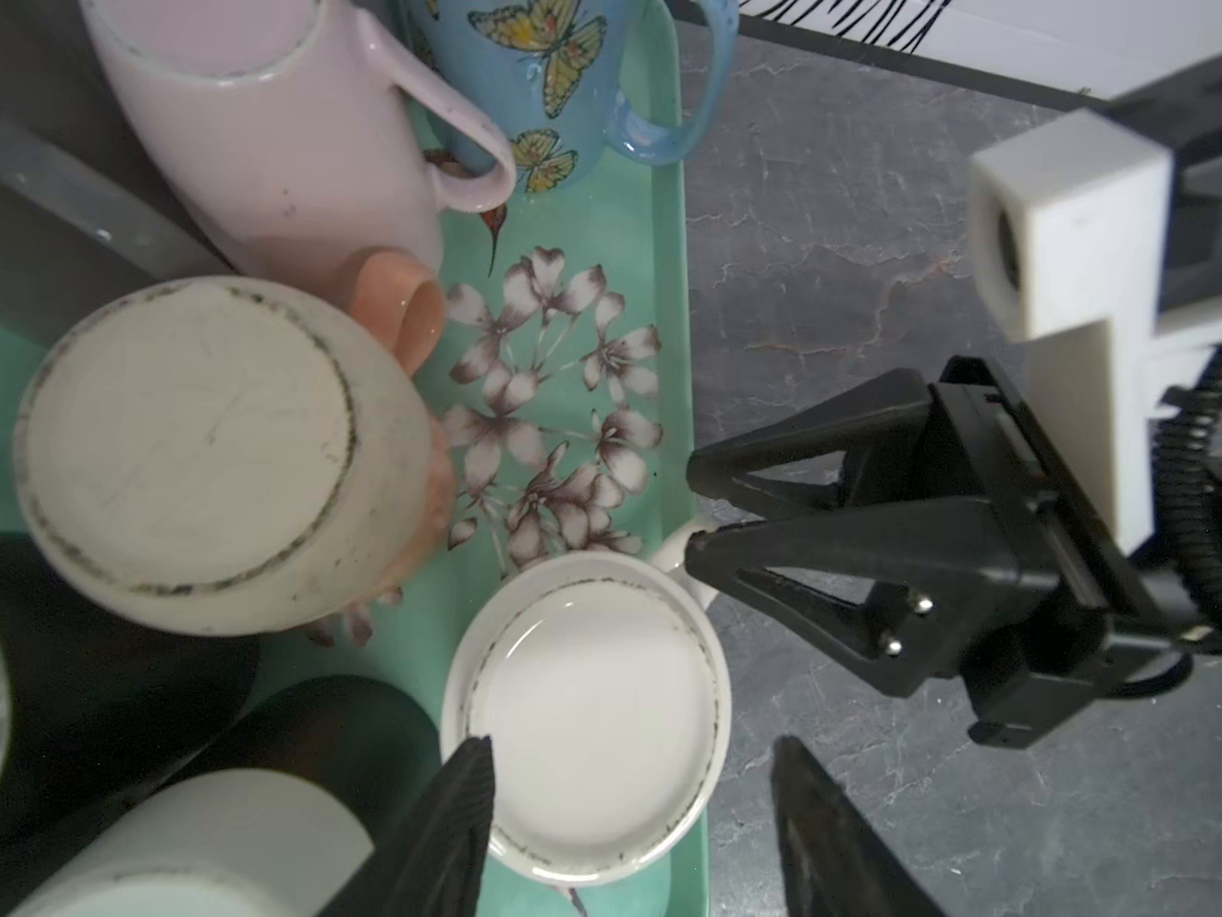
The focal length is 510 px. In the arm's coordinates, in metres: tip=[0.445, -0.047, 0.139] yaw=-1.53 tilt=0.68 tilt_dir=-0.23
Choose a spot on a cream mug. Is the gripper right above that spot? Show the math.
Cream mug: pixel (234, 469)
Spot straight below the gripper: (590, 698)
Error right in the picture ≈ -0.085 m
Error up in the picture ≈ 0.055 m
Picture right, in the arm's axes = (cos(yaw), sin(yaw)) = (cos(-1.53), sin(-1.53)) = (0.041, -0.999)
Picture up, in the arm's axes = (-sin(yaw), cos(yaw)) = (0.999, 0.041)
Move = error right * picture right + error up * picture up = -0.085 * (0.041, -0.999) + 0.055 * (0.999, 0.041) = (0.051, 0.087) m
Target = tip + move = (0.445, -0.047) + (0.051, 0.087) = (0.496, 0.040) m
Length of the move = sqrt(0.051^2 + 0.087^2) = 0.101 m
Lined up (within 0.02 m)? 0.101 >= 0.02, so no
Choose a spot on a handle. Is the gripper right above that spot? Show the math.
Handle: pixel (483, 192)
Spot straight below the gripper: (590, 698)
Error right in the picture ≈ -0.041 m
Error up in the picture ≈ 0.180 m
Picture right, in the arm's axes = (cos(yaw), sin(yaw)) = (cos(-1.53), sin(-1.53)) = (0.041, -0.999)
Picture up, in the arm's axes = (-sin(yaw), cos(yaw)) = (0.999, 0.041)
Move = error right * picture right + error up * picture up = -0.041 * (0.041, -0.999) + 0.180 * (0.999, 0.041) = (0.178, 0.048) m
Target = tip + move = (0.445, -0.047) + (0.178, 0.048) = (0.623, 0.001) m
Length of the move = sqrt(0.178^2 + 0.048^2) = 0.184 m
Lined up (within 0.02 m)? 0.184 >= 0.02, so no
